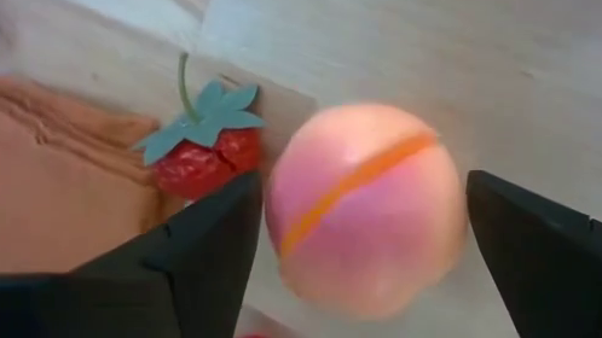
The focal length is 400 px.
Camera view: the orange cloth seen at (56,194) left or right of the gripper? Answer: Left.
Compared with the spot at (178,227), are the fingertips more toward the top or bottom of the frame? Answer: Top.
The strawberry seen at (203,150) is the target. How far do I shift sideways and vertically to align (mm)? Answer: Left 53 millimetres, then up 3 millimetres.
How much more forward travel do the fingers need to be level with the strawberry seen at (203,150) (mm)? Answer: 17 millimetres.
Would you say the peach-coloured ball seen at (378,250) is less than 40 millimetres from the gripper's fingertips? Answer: Yes.
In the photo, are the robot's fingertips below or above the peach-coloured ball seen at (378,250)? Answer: Above.
